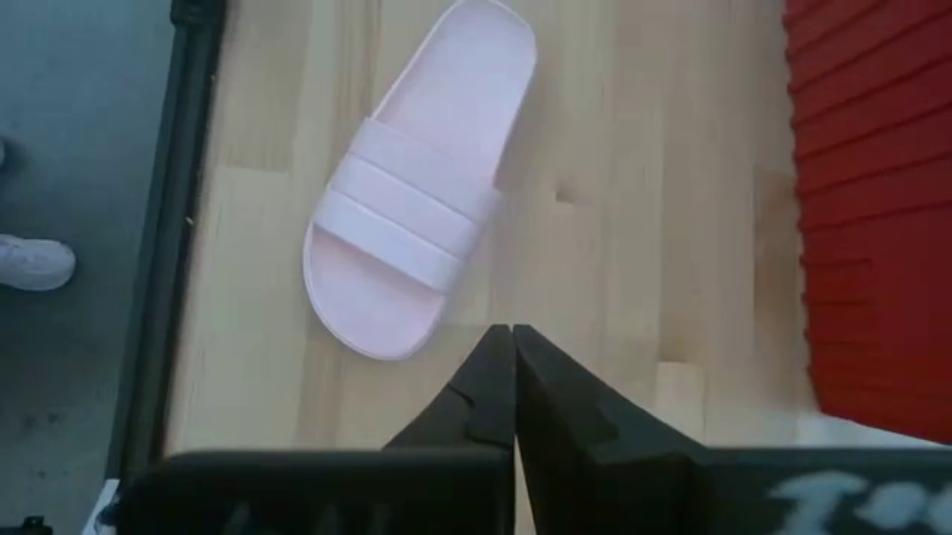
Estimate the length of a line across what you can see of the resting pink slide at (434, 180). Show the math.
Actual span ≈ 9.3 cm
Endpoints: (353, 140), (493, 210)
Span in pixels = √((493 - 353)² + (210 - 140)²) = 157 px
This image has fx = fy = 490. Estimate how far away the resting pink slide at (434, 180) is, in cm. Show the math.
Depth = focal length × actual span / span in pixels = 490 × 9.3 / 157 = 29.0 cm
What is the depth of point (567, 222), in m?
0.369
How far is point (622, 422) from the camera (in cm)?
6.3
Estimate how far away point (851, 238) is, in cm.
38.5
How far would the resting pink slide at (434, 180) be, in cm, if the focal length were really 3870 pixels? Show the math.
Depth = focal length × actual span / span in pixels = 3870 × 9.3 / 157 = 229.2 cm
